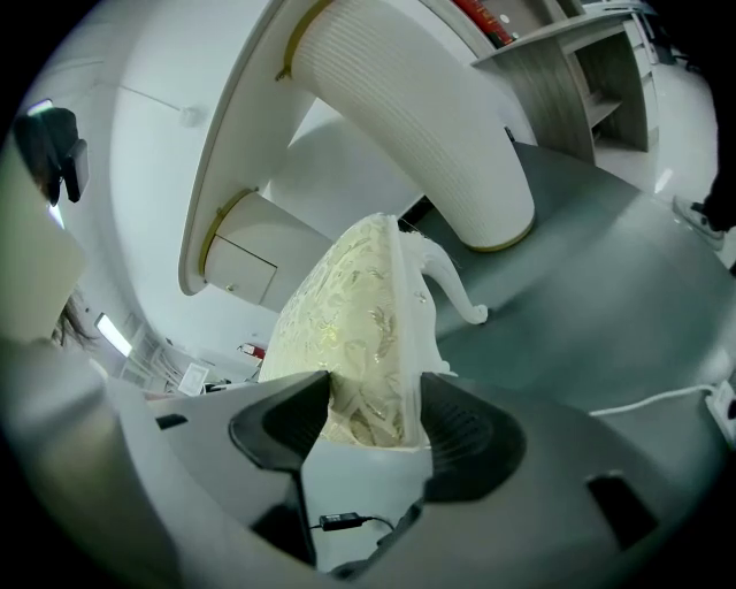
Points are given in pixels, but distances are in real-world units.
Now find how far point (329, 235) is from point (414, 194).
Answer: 0.436 m.
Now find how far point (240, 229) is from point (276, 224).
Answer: 0.118 m.
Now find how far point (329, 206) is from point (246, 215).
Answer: 0.363 m.
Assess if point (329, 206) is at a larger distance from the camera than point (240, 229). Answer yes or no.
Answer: Yes.
